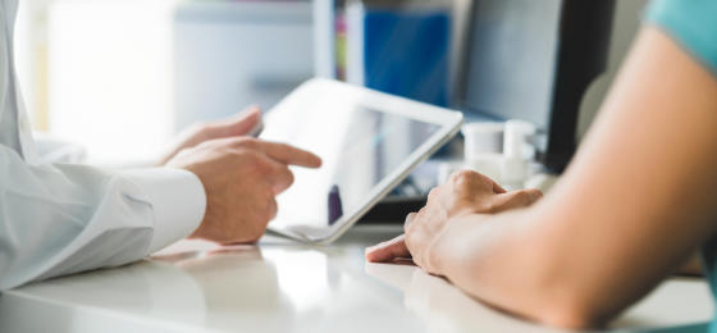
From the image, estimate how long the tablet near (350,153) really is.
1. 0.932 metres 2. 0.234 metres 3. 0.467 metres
2
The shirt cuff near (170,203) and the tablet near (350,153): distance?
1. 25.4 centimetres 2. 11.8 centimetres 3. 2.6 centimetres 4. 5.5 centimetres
1
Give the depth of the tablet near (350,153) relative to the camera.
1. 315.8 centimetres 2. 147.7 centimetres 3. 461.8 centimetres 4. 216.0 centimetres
2
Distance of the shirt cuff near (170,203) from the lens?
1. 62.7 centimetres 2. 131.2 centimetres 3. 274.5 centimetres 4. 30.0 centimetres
2
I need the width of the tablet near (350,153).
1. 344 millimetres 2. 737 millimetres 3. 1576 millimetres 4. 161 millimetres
4
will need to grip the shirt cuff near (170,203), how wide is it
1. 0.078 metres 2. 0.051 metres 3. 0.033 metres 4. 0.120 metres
1
